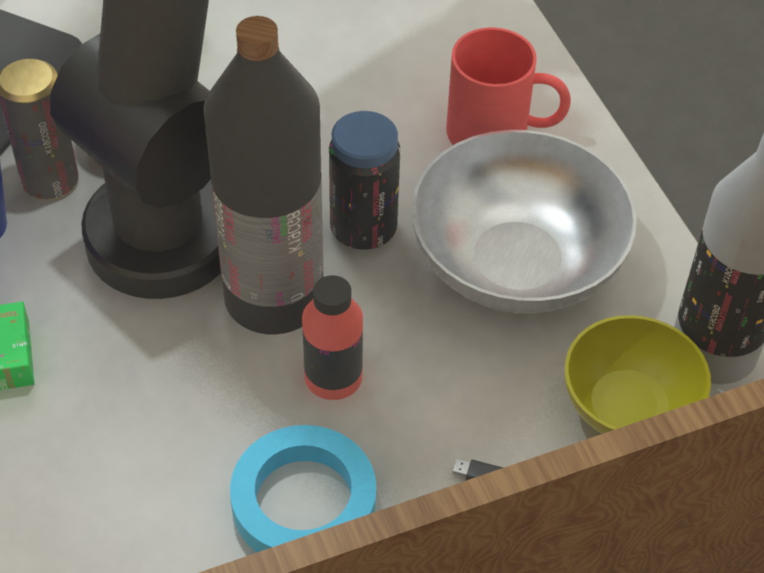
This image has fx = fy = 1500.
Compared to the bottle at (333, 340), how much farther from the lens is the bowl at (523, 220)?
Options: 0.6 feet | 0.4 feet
0.6 feet
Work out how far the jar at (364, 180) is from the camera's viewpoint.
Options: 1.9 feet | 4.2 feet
4.2 feet
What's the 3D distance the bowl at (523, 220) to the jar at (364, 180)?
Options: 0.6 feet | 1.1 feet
0.6 feet
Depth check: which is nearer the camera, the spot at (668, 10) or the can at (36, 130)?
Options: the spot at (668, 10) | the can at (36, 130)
the can at (36, 130)
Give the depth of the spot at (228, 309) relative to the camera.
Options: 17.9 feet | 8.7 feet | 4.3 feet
4.3 feet
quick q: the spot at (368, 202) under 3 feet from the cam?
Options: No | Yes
No
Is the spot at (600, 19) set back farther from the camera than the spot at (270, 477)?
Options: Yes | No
Yes
